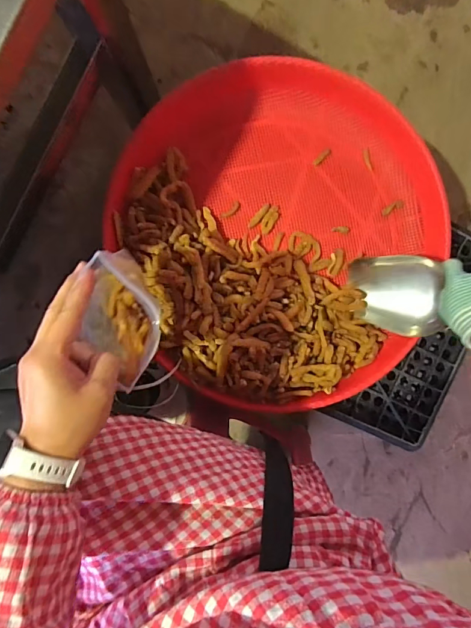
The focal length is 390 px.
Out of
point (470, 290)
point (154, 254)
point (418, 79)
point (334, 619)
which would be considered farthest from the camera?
point (418, 79)

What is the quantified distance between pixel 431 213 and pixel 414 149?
0.322 ft

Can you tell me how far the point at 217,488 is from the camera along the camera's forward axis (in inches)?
14.23

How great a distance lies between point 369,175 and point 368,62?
0.430 metres

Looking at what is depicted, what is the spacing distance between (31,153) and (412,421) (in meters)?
0.683

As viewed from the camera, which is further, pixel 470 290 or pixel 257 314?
pixel 257 314

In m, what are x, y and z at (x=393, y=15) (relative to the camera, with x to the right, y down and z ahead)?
(0.358, -0.665, 0.869)

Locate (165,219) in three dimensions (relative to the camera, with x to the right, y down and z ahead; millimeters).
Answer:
(-97, -136, 583)

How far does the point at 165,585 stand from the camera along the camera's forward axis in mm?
316

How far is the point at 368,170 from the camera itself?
2.049 feet

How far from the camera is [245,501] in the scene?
0.362 meters

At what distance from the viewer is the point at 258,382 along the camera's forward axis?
21.71 inches

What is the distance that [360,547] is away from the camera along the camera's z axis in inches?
13.84

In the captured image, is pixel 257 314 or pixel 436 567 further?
pixel 436 567

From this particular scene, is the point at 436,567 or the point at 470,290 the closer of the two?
the point at 470,290

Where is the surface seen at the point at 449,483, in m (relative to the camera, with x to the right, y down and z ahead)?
(0.522, 0.413, 0.889)

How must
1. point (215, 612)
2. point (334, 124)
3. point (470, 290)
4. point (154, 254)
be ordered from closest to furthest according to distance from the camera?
point (215, 612) < point (470, 290) < point (154, 254) < point (334, 124)

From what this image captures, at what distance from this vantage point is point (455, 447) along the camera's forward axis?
0.889m

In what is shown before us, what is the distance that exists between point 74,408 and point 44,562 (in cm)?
9.8

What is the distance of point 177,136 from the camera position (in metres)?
0.601

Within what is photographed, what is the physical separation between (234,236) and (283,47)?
539 mm

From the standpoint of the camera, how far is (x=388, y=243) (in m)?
0.626

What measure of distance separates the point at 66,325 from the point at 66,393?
0.050 metres
